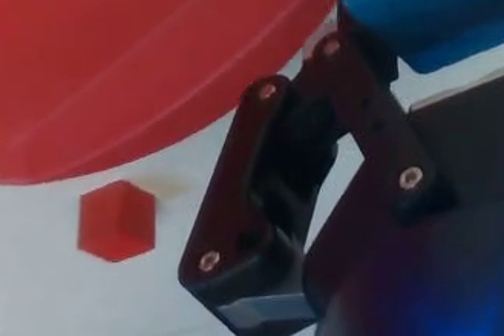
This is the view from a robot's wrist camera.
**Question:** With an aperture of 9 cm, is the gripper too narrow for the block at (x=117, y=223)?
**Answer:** No

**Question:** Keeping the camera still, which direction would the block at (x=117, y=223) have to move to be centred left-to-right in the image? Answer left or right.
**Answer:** Right

